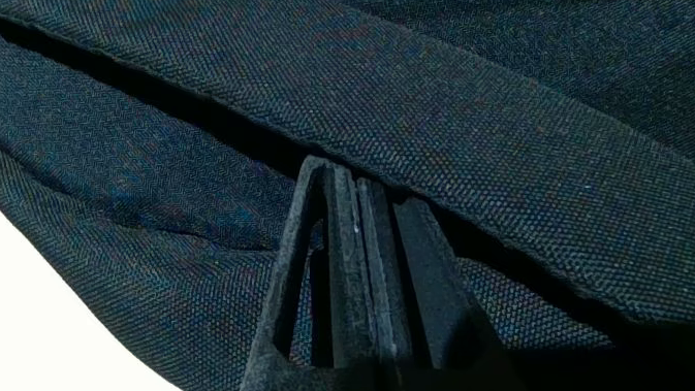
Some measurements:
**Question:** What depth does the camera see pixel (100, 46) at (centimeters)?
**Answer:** 12.7 cm

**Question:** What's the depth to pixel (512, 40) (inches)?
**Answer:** 6.0 in

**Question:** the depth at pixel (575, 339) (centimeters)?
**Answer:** 11.1 cm

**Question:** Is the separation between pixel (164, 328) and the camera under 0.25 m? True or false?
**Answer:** true

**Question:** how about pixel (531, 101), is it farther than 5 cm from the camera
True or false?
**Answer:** true

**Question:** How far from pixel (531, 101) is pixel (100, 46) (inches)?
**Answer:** 3.2 in

